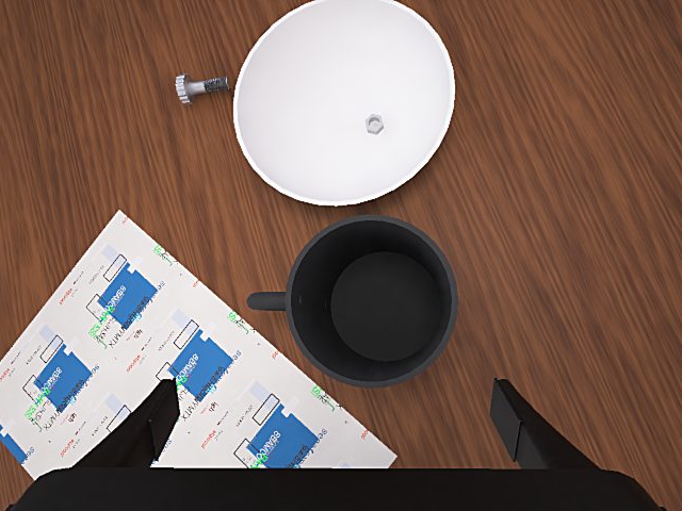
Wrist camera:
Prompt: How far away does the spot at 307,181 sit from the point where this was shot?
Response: 33.7 centimeters

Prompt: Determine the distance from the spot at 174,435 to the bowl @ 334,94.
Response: 29.4 centimeters

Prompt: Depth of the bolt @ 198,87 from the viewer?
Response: 36.5 centimeters

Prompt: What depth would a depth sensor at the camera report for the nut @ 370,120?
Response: 34.5 centimeters

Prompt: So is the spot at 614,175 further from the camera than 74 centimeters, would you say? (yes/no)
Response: no

